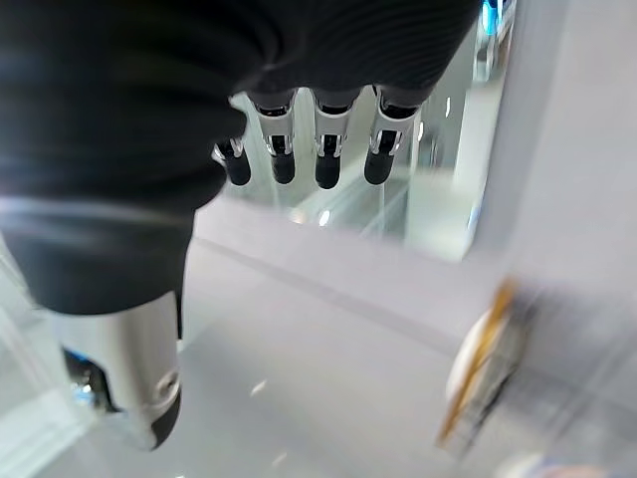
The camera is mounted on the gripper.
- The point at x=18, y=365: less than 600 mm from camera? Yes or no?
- No.
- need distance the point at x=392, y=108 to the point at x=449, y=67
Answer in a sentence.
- In the real scene, the point at x=392, y=108 and the point at x=449, y=67 are separated by 32.1 cm, point to point.
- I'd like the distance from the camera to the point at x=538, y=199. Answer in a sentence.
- From the lens, the point at x=538, y=199 is about 37.7 cm away.
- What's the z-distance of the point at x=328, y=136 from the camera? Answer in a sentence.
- The point at x=328, y=136 lies at roughly 14.6 cm from the camera.
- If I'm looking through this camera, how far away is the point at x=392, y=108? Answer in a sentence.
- The point at x=392, y=108 has a depth from the camera of 12.3 cm.
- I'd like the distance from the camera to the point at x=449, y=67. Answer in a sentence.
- In camera coordinates, the point at x=449, y=67 has a depth of 36.7 cm.
